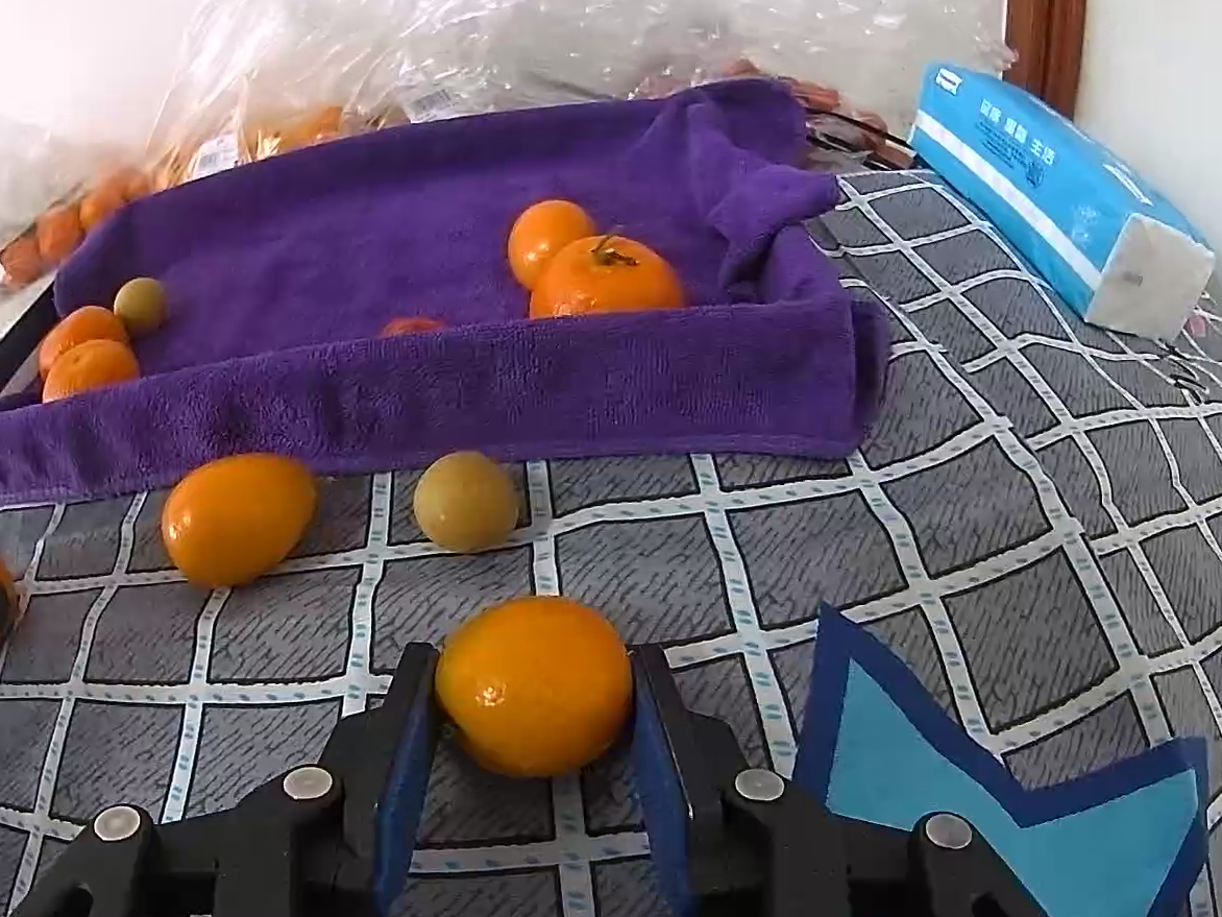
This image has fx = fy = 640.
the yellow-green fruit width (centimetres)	2.4
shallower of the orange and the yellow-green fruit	orange
